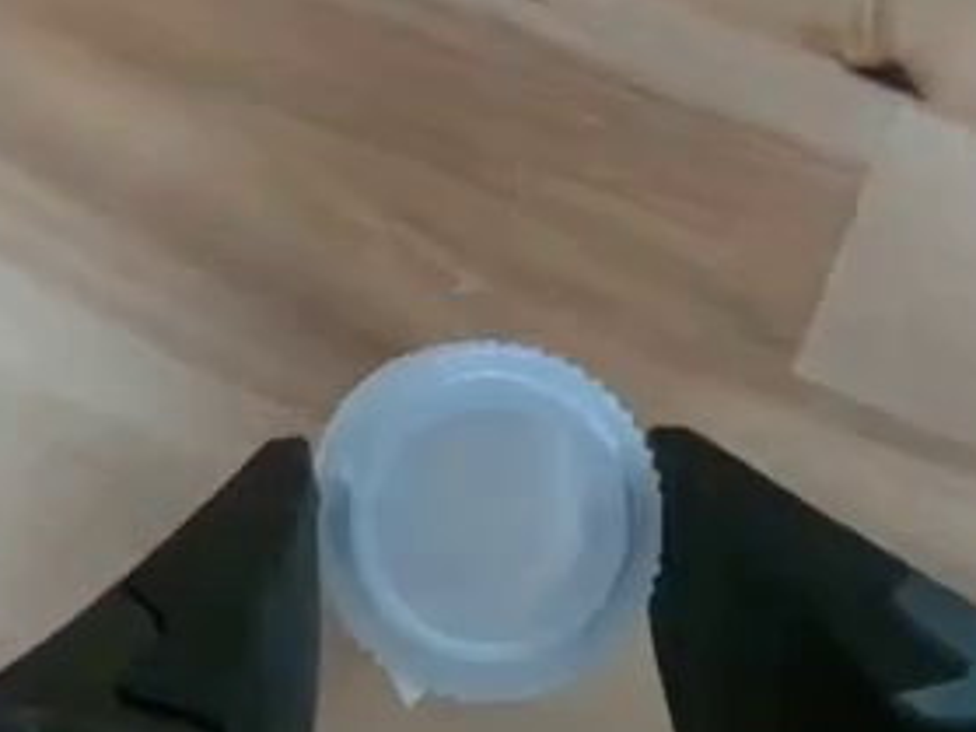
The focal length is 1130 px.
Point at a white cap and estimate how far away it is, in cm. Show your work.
Pixel: (481, 460)
Edge pixels: (483, 343), (494, 697)
Apparent size = √((494 - 483)² + (697 - 343)²) = 354 px
True size ≈ 3.0 cm
Depth = focal length · true size / apparent size = 1130 · 3.0 / 354 = 9.6 cm
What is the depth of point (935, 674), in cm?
6.1
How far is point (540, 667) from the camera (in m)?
0.10
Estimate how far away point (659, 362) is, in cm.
16.2
